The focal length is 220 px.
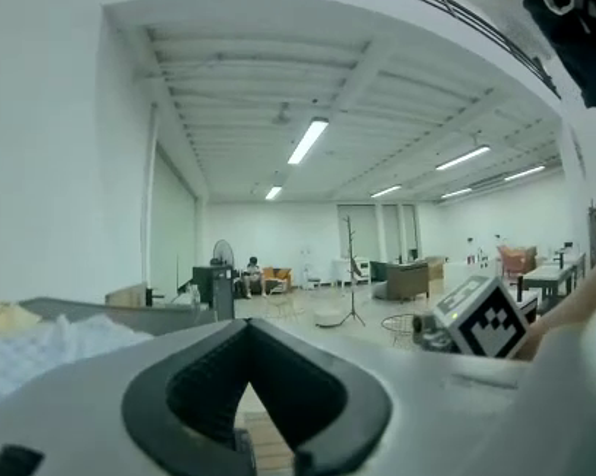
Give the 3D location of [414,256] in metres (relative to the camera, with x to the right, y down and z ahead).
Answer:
(2.871, 0.478, 5.426)

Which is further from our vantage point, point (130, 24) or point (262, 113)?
point (262, 113)

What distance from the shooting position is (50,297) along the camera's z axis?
549mm

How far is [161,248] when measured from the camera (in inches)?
101.13

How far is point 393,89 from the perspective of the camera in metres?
2.226

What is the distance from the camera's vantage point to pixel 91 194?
0.840m

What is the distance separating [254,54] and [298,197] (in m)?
3.991

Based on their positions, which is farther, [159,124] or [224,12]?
[159,124]

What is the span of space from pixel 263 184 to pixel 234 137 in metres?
1.784

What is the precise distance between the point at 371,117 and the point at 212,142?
233.9 cm

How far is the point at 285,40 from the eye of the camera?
56.43 inches

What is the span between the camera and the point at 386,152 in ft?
13.263

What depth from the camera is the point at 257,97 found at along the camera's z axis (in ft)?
7.027

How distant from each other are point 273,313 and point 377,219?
330.6 cm

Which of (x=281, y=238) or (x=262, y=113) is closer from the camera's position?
(x=262, y=113)

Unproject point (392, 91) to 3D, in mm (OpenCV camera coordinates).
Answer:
(1180, -1649, 2255)

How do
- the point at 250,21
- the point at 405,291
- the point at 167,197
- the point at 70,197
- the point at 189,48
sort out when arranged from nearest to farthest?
the point at 70,197, the point at 250,21, the point at 189,48, the point at 167,197, the point at 405,291

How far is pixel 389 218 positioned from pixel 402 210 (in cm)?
40.3

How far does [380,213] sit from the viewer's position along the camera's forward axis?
17.849 feet

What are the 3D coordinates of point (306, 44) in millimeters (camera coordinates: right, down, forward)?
(160, -1626, 1500)

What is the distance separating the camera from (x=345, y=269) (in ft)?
17.687

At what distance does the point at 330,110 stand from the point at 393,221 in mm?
3783

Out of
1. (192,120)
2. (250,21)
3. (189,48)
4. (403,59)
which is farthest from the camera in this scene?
(192,120)
